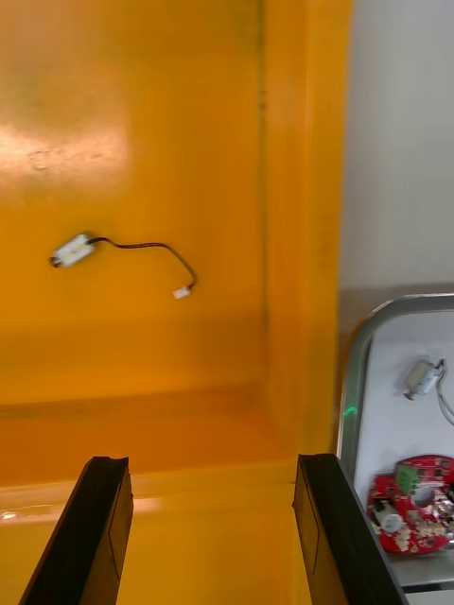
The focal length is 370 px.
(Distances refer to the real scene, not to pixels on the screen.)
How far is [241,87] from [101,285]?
0.136 metres

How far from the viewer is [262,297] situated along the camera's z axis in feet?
0.768

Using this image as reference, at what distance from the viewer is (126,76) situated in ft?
0.619

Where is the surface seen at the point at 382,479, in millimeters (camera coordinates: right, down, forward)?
(128, 145, 286)

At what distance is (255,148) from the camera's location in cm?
20.4

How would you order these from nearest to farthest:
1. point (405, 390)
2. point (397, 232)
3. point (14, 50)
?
1. point (14, 50)
2. point (397, 232)
3. point (405, 390)

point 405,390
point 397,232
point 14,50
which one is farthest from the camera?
point 405,390

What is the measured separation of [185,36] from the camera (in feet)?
0.606

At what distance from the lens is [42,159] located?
0.653 feet

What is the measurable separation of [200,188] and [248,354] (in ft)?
0.362

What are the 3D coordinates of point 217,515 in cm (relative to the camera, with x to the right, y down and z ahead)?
(-0.1, 17.7, 29.3)

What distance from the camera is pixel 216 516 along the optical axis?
29.3 centimetres

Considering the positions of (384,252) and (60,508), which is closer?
(60,508)

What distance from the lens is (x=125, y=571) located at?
1.009 ft

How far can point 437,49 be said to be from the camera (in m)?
0.194

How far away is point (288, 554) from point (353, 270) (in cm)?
17.8

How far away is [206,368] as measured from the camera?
0.249 meters

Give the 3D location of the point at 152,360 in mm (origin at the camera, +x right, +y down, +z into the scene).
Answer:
(-43, 44, 244)

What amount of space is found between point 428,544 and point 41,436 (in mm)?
315

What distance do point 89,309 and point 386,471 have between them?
254 mm

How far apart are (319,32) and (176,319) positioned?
6.44 inches

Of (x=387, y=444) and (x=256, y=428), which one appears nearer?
(x=256, y=428)

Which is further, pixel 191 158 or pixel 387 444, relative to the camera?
pixel 387 444
